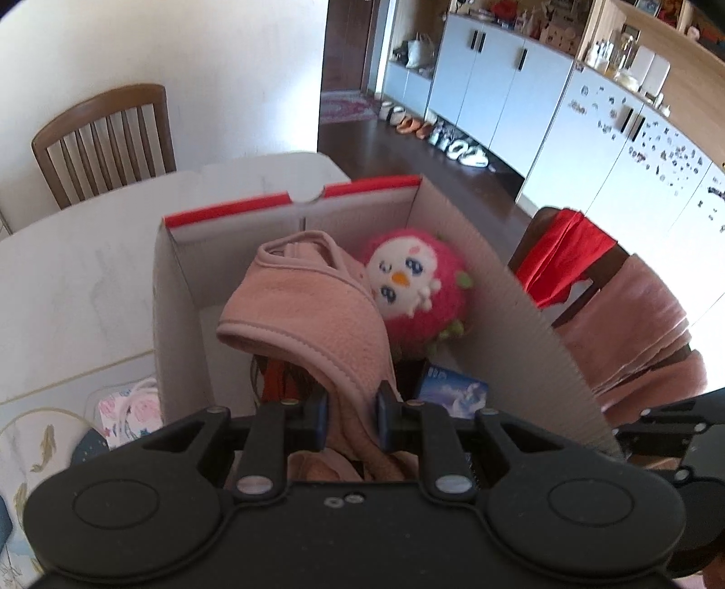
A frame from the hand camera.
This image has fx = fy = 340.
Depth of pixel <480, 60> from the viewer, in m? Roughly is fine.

1.55 m or so.

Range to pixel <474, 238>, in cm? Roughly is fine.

Somewhere near 23 cm.

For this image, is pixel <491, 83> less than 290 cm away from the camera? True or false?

True

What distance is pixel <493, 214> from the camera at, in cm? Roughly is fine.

It's about 171 cm away.

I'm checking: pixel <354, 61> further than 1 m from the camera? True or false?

True

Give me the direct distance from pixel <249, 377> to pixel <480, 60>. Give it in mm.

~2194 mm

